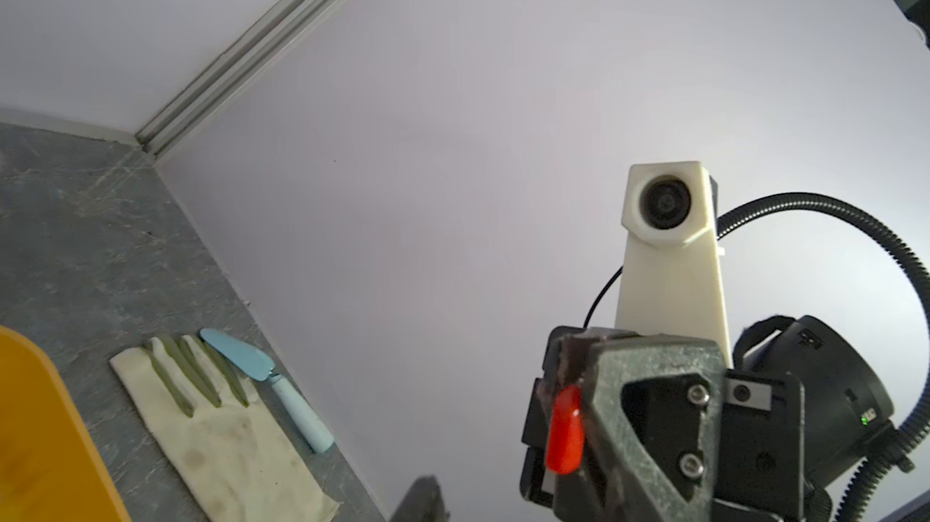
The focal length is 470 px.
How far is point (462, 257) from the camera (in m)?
0.666
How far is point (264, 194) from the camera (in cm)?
68.2
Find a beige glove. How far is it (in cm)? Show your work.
Position in the image: (238, 463)
Edge pixels: (182, 479), (272, 416)
Apparent size = √((272 - 182)² + (479 - 416)²) = 110 px
Real size ≈ 11.3 cm
Depth = focal length · real size / apparent size = 470 · 11.3 / 110 = 48.3 cm
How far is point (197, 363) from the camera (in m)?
0.499
